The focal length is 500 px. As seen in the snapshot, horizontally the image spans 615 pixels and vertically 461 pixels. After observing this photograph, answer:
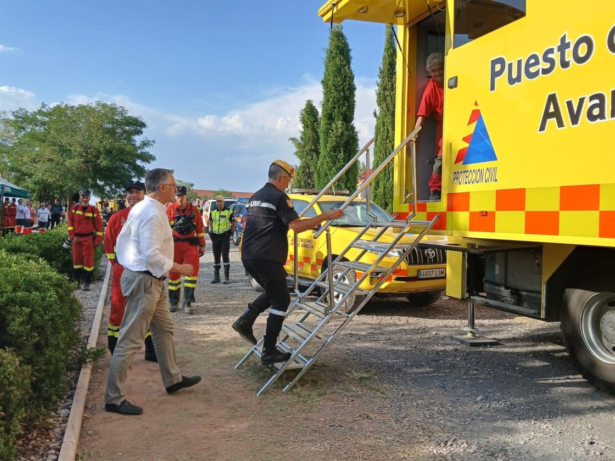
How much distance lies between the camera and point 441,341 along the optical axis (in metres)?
5.79

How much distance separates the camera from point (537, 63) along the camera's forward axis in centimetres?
365

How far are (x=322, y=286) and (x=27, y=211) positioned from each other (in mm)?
22991

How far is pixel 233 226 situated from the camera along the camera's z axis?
34.3ft

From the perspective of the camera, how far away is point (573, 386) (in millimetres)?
4312

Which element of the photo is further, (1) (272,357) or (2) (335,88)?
(2) (335,88)

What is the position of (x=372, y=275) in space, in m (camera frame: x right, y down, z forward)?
(0.89, 0.62, 6.77)

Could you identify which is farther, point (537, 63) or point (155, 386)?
point (155, 386)

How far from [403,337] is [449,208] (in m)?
2.08

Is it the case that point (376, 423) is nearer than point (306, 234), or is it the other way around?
point (376, 423)

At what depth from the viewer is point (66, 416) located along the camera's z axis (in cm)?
368

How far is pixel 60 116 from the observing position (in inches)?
848

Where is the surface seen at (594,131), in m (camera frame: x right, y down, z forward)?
(1.88, -0.65, 3.25)

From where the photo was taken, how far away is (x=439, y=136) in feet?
18.3

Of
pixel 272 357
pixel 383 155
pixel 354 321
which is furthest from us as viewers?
pixel 383 155

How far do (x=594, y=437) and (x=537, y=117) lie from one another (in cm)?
227

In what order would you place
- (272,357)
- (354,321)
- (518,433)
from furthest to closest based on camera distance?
(354,321)
(272,357)
(518,433)

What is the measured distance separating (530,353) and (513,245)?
1.51 m

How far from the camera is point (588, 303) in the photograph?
4.00 m

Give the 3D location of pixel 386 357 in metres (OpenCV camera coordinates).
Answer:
(0.83, 1.34, 5.21)

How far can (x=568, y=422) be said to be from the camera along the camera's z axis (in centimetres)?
361

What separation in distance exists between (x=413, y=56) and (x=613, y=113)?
9.40 feet

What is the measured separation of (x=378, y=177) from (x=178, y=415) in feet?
50.7
